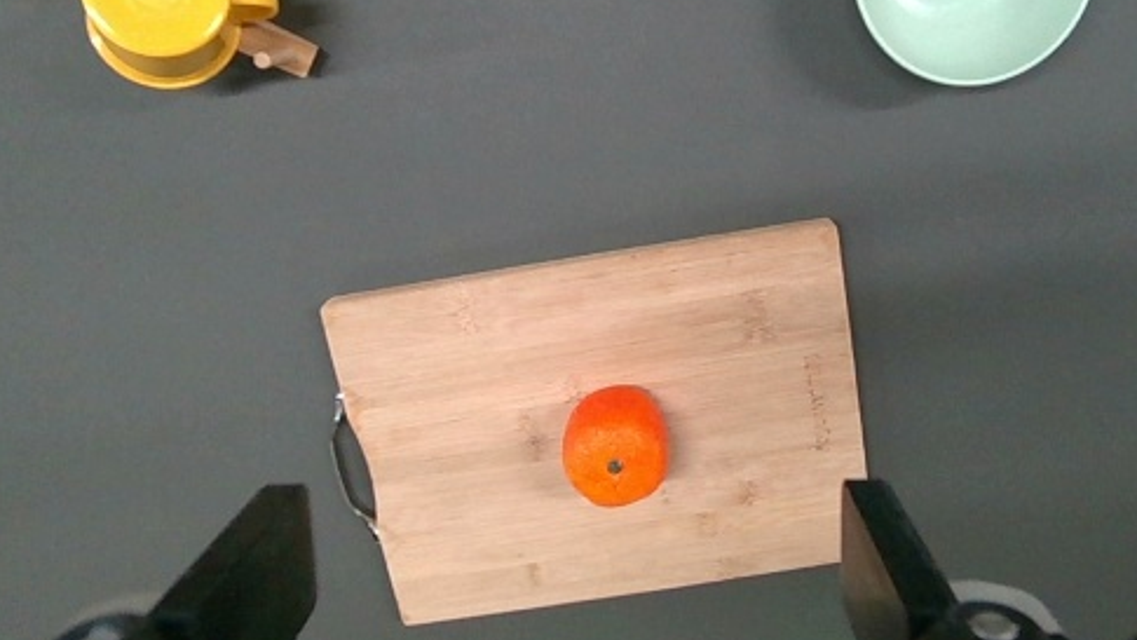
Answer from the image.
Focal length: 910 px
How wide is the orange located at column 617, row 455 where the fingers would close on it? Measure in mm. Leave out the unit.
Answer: 63
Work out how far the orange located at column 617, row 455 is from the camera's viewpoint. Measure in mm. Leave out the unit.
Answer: 537
